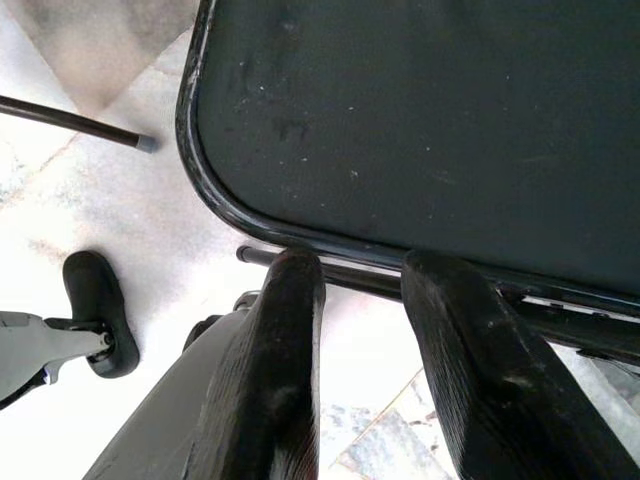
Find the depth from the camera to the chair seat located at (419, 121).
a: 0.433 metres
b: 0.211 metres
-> b
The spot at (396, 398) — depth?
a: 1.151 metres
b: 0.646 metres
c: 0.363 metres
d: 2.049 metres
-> b
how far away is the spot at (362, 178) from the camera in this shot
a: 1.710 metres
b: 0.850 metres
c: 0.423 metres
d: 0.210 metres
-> d
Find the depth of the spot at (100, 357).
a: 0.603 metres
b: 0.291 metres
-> a
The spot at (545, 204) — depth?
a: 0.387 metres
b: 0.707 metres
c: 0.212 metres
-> c
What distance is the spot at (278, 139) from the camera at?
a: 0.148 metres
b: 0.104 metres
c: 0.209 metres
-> c
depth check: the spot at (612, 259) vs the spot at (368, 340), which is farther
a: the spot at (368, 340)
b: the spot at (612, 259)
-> a
